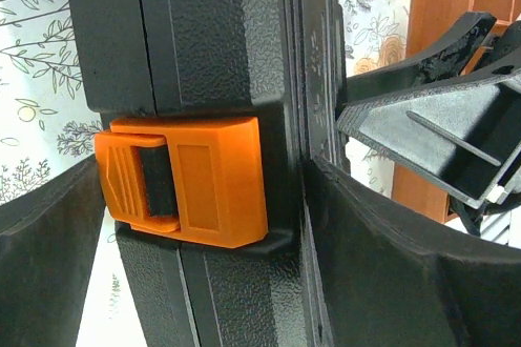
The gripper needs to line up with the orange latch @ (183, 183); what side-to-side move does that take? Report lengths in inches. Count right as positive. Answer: -0.2
